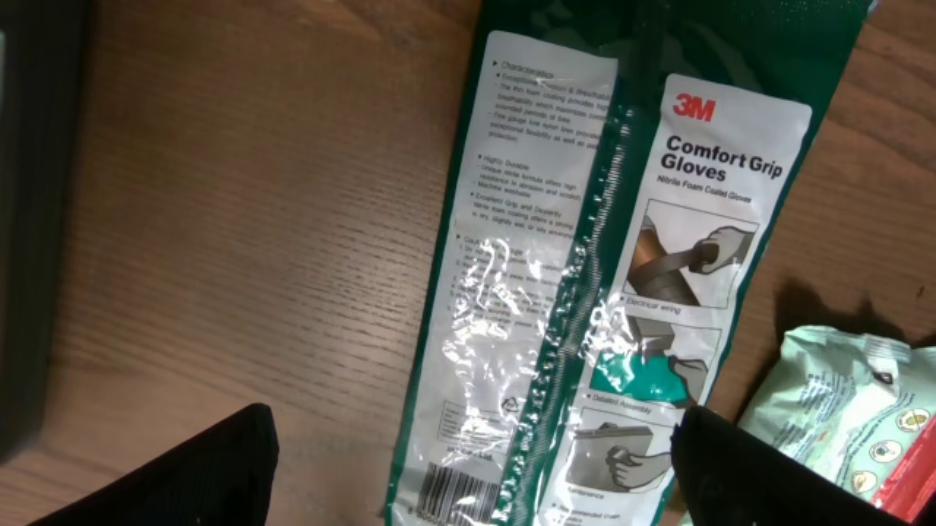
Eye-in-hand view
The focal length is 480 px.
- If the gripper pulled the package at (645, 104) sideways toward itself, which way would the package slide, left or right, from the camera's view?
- left
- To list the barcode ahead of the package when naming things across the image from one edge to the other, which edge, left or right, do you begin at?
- left
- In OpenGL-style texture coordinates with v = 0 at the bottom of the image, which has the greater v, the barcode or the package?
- the package
